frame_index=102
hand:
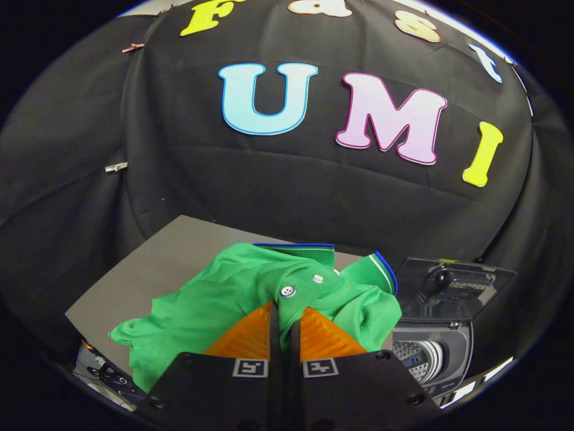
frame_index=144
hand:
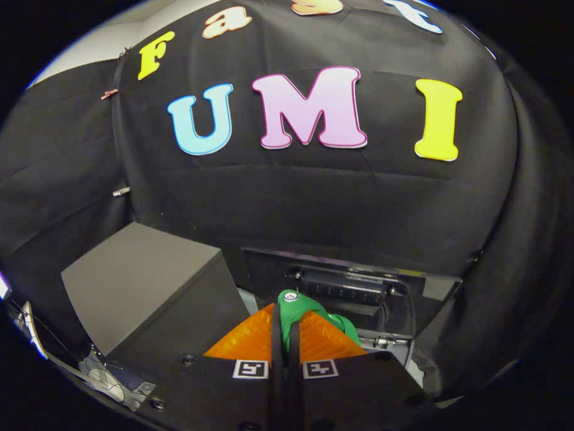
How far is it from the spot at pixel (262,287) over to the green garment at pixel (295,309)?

322 millimetres.

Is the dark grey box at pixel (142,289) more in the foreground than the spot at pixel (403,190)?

Yes.

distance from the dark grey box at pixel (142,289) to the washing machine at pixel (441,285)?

500 millimetres.

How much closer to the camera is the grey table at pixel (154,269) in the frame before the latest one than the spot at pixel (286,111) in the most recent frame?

376 millimetres.

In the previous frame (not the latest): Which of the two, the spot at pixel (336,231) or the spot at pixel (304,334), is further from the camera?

The spot at pixel (336,231).

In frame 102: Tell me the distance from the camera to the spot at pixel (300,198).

805 millimetres.

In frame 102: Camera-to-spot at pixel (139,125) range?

675 millimetres.

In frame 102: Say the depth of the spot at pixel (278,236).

918 millimetres.

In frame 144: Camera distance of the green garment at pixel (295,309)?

129 millimetres.

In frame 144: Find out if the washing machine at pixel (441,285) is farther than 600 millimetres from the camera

No.

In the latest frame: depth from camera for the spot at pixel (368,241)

808 millimetres.

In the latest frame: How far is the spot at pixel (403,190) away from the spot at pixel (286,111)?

526 millimetres.

